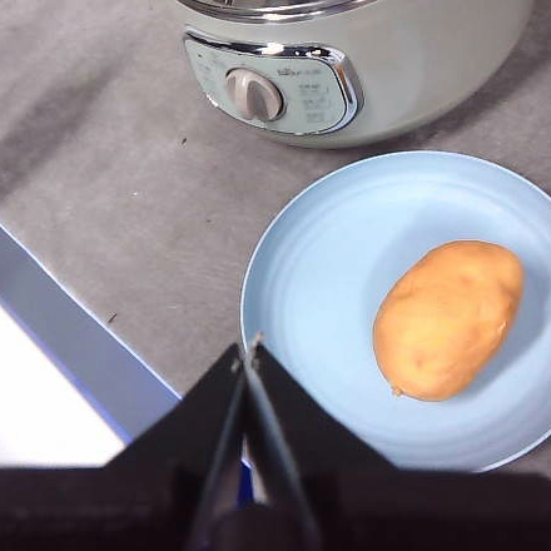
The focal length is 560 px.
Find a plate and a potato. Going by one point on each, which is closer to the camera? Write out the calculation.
Plate: at (329, 257), depth ≈ 37.3 cm
Potato: at (443, 319), depth ≈ 27.8 cm
Compare the depths: 27.8 < 37.3
Answer: potato
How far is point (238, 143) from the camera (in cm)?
44.8
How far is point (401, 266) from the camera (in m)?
0.356
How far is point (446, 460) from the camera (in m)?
0.297
